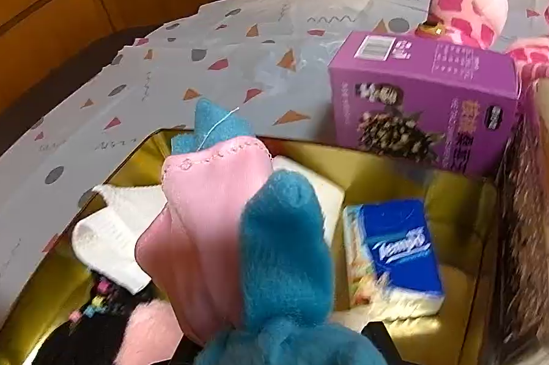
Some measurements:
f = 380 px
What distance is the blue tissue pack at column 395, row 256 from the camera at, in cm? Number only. 21.0
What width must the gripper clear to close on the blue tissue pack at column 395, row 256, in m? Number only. 0.053
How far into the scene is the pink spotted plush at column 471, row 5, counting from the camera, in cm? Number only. 23.7
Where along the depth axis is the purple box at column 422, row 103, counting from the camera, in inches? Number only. 8.1
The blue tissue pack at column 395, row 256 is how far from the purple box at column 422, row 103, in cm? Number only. 9.3
